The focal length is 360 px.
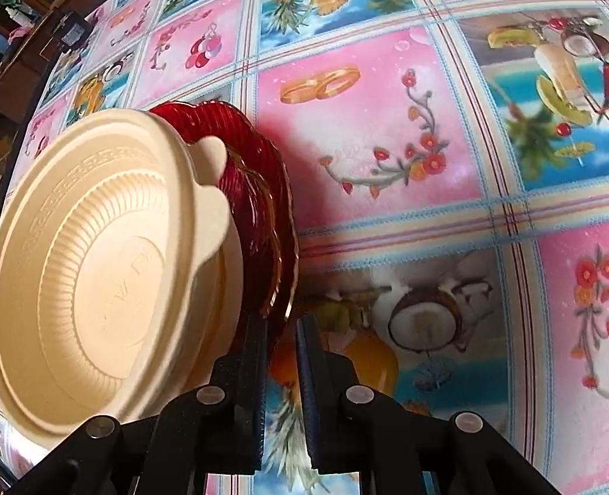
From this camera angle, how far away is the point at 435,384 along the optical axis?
0.144 metres

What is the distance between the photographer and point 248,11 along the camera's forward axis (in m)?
0.272

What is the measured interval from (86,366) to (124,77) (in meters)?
0.322

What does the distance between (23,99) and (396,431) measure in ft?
6.174

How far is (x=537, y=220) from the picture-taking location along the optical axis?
144mm

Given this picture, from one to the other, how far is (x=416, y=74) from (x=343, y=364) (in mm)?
175

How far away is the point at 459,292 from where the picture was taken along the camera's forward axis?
15.2 cm

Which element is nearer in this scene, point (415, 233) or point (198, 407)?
point (198, 407)

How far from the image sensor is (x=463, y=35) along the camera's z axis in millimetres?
183

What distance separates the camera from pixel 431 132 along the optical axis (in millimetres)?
177

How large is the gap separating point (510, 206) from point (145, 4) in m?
0.519

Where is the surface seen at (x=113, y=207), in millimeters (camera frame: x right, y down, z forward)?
(-101, -21, 169)

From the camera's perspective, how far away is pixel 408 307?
15.9cm

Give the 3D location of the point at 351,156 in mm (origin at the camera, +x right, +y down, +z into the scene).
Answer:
(26, -50, 192)

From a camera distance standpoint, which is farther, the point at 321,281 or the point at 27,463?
the point at 27,463

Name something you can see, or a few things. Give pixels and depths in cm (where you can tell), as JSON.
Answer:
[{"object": "patterned tabletop", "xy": [396, 121], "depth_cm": 18.7}, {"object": "red plates", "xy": [266, 191]}]

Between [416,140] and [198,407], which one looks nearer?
[198,407]

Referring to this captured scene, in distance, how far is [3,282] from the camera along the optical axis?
0.142 metres
